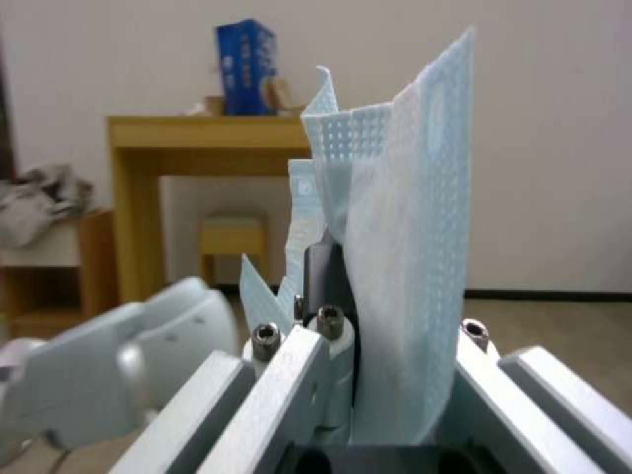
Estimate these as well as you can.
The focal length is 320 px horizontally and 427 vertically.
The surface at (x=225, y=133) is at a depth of 1.45 meters.
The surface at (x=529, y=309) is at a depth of 1.85 meters.
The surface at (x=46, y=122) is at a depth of 1.82 meters.
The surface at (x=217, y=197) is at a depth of 1.95 meters.
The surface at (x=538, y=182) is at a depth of 1.84 meters.
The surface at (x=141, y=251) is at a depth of 1.57 meters.
